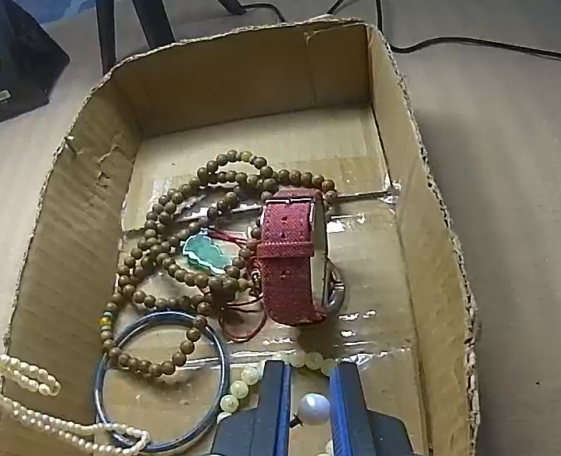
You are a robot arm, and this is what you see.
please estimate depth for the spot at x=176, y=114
30.1 cm
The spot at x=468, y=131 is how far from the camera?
26.9 cm
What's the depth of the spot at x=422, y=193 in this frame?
19.0 cm
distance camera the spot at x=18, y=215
31.6 cm
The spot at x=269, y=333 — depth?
21.9 cm
